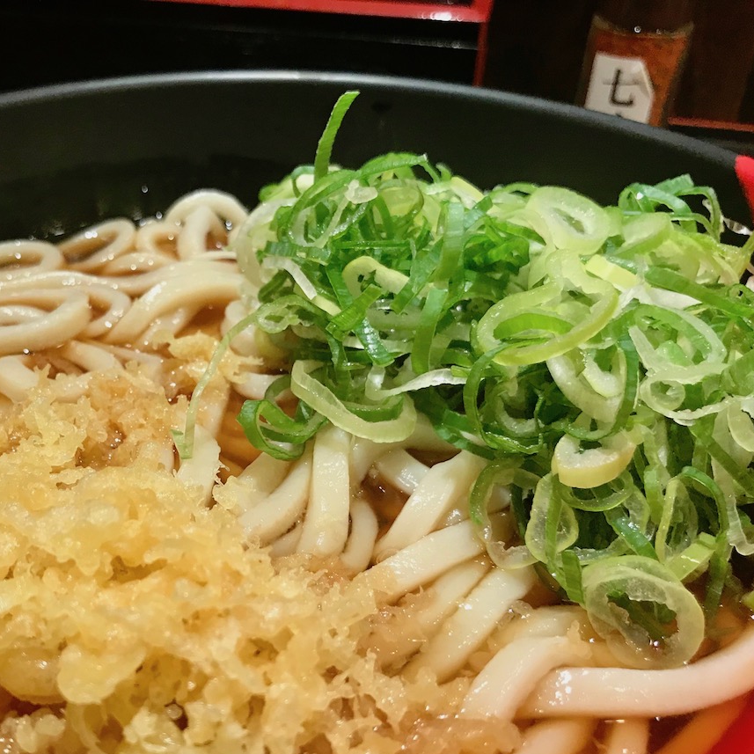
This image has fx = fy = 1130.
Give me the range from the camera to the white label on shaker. Approximately 37.4 centimetres.
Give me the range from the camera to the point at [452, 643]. Approximately 24.4 centimetres.
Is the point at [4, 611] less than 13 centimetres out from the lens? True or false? False.
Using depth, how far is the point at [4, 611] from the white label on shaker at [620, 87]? Approximately 27.6 centimetres.
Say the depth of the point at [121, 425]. Approximately 28.0 centimetres.
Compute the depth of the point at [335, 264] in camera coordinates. Approximately 27.8 centimetres.
